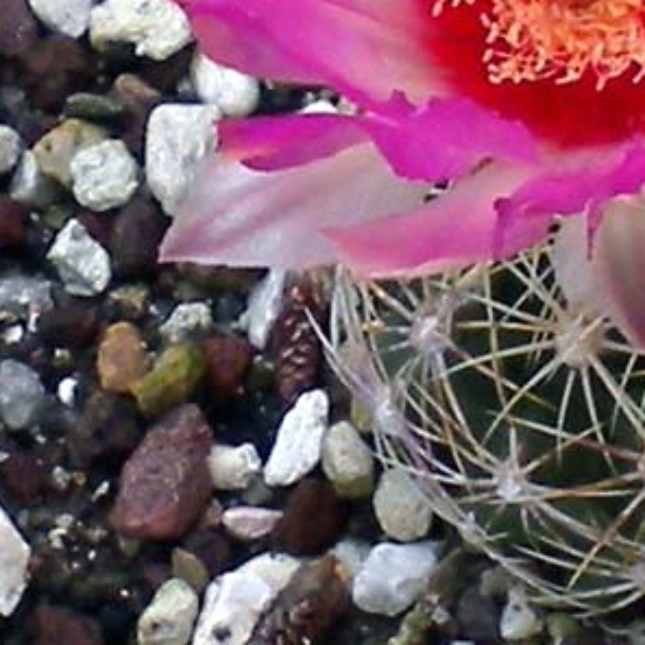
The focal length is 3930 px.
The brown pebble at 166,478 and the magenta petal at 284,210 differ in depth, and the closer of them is the magenta petal.
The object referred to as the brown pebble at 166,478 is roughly 1 cm long.
